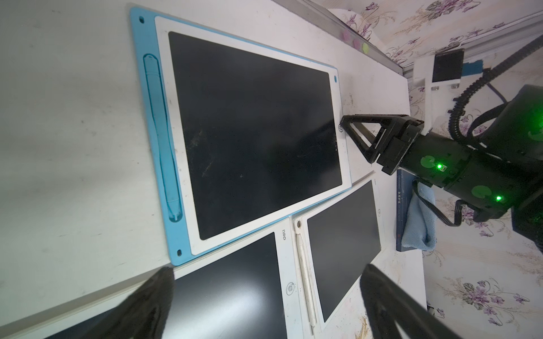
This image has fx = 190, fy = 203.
Estimate the distance from the camera to the drawing tablet at <253, 132>.
From the viewpoint of this photo, the drawing tablet at <253, 132> is 8.1 inches away.

How do the spot at pixel <120, 297> and the spot at pixel <439, 156> compare, which is closer to the camera?
Out of the spot at pixel <120, 297> and the spot at pixel <439, 156>, closest to the camera is the spot at pixel <120, 297>.

What's the depth to the spot at pixel <50, 175>?
The spot at pixel <50, 175> sits 4.5 inches from the camera.

Which of the spot at pixel <249, 301> and the spot at pixel <357, 36> is at the greater distance from the camera?
Depth comparison of the spot at pixel <249, 301> and the spot at pixel <357, 36>: the farther is the spot at pixel <357, 36>.

Which of the two, the spot at pixel <77, 326> or the spot at pixel <260, 60>, is further from the camera?
In terms of distance to the camera, between the spot at pixel <77, 326> and the spot at pixel <260, 60> the larger belongs to the spot at pixel <260, 60>.

What's the distance between the spot at pixel <249, 301> and the drawing tablet at <253, 132>?
Taking depth into account, the spot at pixel <249, 301> and the drawing tablet at <253, 132> are 6.5 inches apart.

